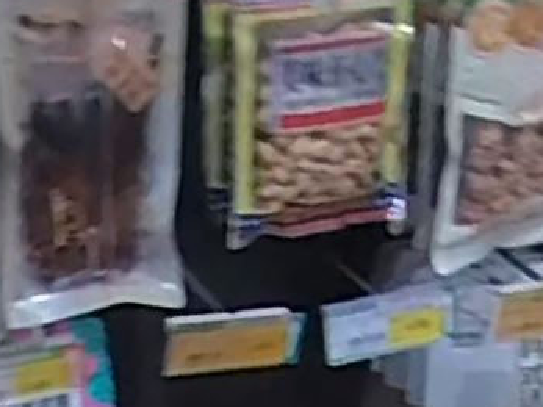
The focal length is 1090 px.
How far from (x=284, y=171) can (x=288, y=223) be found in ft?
0.144

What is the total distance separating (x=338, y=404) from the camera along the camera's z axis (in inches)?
44.80

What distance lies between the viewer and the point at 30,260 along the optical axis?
76.4 cm

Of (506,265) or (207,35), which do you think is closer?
(207,35)

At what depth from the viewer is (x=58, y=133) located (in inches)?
29.53

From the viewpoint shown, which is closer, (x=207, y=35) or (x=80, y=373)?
(x=80, y=373)

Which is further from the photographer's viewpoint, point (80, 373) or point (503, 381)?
point (503, 381)

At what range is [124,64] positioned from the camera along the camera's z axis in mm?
735

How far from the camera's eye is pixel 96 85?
0.745 m

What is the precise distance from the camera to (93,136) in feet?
2.495

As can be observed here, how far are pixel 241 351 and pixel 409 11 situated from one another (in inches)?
11.03

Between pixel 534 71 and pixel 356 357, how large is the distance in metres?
0.239

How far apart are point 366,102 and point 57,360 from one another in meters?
0.285

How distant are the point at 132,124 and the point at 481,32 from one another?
0.804ft

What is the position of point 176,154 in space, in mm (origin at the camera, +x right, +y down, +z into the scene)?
(-71, -37, 805)

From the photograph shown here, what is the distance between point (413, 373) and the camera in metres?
0.925

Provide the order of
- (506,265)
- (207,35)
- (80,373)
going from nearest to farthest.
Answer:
1. (80,373)
2. (207,35)
3. (506,265)

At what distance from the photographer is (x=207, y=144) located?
0.829 m

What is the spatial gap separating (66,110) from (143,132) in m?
0.060

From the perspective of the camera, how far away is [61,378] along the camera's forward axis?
686 millimetres

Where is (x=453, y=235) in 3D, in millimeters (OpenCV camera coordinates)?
(129, 23, 805)

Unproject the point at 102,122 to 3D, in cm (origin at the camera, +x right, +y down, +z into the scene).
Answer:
(-11.9, -5.7, 76.0)

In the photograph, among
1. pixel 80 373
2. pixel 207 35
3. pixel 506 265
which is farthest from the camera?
pixel 506 265
